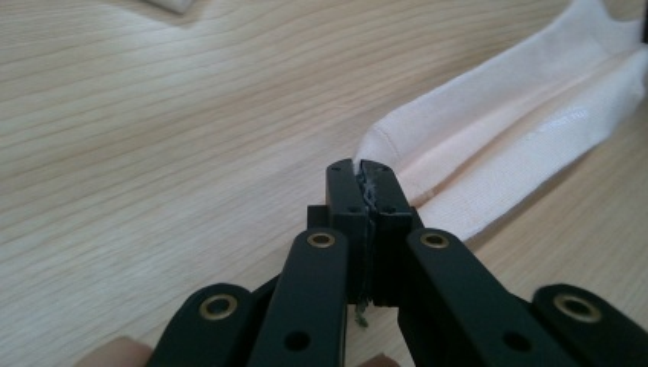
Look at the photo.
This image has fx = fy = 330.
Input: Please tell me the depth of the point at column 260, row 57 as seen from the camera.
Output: 0.152 m.
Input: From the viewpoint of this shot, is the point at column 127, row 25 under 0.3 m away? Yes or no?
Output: yes
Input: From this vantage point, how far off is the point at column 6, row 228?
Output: About 0.098 m from the camera.
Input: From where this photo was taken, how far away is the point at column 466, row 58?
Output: About 0.191 m.
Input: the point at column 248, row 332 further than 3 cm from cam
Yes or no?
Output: yes
